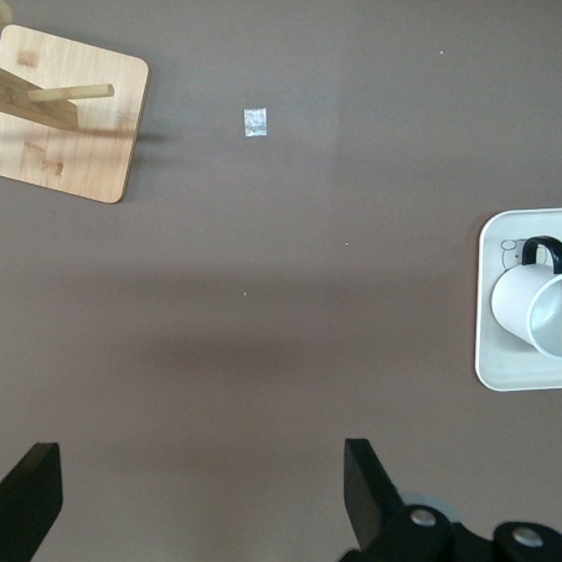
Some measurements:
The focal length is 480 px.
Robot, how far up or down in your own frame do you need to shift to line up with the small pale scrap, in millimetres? Estimate: 197 millimeters up.
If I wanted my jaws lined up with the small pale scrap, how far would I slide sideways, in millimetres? Probably 31 millimeters to the right.
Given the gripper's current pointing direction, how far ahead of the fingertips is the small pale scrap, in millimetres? Approx. 389 millimeters.
